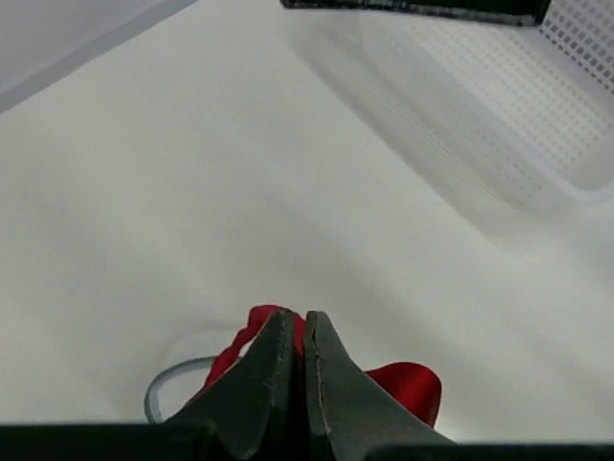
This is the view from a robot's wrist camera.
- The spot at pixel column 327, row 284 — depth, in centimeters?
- 56.9 centimeters
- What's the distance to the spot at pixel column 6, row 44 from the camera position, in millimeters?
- 580 millimeters
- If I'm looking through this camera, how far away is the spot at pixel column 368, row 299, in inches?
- 22.4 inches
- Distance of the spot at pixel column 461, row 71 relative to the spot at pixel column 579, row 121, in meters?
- 0.154 meters
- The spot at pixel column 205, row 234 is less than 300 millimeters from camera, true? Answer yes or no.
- no
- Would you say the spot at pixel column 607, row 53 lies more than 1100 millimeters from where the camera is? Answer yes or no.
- no
